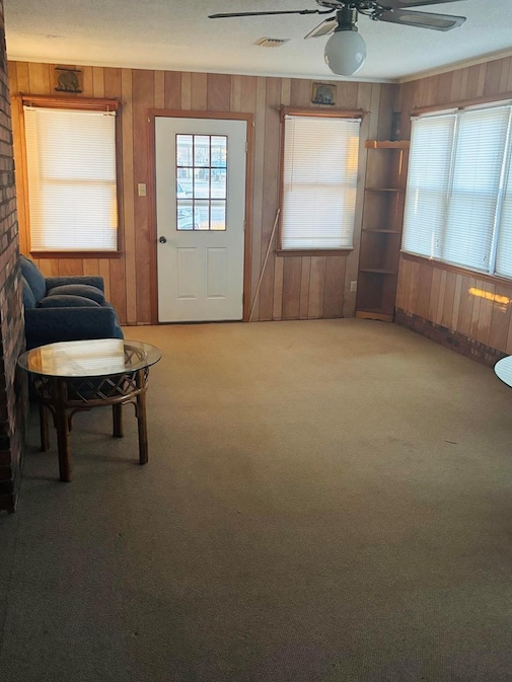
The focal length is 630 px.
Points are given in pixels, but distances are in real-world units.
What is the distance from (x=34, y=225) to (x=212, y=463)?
3487mm

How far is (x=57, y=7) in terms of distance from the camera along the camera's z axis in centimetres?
373

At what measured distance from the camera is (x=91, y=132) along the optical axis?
565cm

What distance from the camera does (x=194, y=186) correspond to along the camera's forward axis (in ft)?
19.6

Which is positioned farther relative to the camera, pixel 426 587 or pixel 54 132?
pixel 54 132

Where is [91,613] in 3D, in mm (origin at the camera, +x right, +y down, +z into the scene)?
(-562, 932, 2147)

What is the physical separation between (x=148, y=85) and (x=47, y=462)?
3.80m

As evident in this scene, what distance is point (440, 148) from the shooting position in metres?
5.66

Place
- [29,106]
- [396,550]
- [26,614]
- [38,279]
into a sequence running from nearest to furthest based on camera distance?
[26,614], [396,550], [38,279], [29,106]

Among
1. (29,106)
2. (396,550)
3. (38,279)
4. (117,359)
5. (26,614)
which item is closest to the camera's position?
(26,614)

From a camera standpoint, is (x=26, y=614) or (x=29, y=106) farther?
(x=29, y=106)

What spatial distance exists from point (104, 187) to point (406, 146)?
2.91m

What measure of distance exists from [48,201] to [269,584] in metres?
4.47

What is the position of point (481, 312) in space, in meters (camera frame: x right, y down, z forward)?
(1.84, -0.23, 5.18)

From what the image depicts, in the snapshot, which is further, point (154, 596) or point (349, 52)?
point (349, 52)

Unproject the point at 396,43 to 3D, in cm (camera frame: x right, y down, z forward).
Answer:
(100, -212, 449)

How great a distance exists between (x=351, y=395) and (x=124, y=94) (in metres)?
3.43

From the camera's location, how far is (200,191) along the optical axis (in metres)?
5.99

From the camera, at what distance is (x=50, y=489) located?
2969 millimetres

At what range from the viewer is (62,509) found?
2805mm

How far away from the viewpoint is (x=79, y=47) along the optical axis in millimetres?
4845

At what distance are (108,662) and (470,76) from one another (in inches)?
198

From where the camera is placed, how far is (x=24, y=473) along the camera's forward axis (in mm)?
3115
